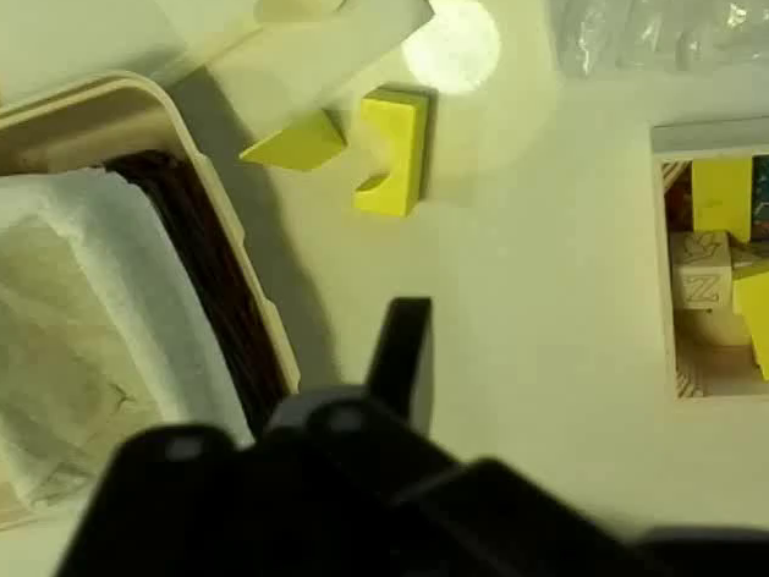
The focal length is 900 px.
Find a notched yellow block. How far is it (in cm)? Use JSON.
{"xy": [401, 152], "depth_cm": 46.3}
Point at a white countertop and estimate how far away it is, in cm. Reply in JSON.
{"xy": [527, 286], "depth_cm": 50.8}
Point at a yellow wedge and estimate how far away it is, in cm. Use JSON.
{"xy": [298, 143], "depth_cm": 46.9}
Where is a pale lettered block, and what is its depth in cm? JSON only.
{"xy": [702, 274], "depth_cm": 45.3}
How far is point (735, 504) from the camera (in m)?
0.536
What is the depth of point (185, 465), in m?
0.103
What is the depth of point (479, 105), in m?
0.478
